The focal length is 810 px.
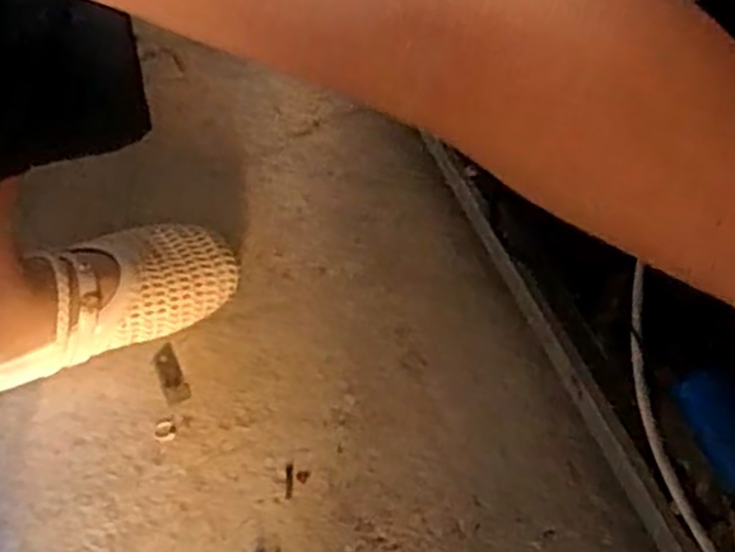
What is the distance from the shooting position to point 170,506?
0.604 m

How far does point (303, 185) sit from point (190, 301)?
178 millimetres

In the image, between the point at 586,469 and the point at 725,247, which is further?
the point at 586,469

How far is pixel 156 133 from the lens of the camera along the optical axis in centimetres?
84.2

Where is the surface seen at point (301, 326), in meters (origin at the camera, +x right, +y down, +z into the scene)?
(-0.056, 0.043, 0.691)

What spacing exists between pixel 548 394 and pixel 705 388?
17.4 centimetres

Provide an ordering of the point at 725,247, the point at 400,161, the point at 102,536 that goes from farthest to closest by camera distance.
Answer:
the point at 400,161 → the point at 102,536 → the point at 725,247

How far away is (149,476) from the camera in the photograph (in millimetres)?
619

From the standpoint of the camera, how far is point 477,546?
22.90 inches

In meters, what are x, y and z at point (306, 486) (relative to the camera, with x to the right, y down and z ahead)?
(-0.045, 0.157, 0.610)

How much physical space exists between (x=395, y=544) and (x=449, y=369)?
0.493ft

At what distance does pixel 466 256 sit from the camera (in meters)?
0.731

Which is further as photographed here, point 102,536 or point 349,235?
point 349,235

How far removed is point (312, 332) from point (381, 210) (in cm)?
14.7

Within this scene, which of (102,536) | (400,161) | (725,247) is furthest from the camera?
(400,161)

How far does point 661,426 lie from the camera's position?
48.6 centimetres

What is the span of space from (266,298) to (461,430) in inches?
8.11

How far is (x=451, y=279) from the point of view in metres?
0.717

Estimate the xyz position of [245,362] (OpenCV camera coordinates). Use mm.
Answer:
(-99, 71, 672)

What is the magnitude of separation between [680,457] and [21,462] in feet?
1.551

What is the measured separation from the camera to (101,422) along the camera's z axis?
64.5cm

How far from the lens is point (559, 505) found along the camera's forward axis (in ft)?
1.945

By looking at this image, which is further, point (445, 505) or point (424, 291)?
point (424, 291)
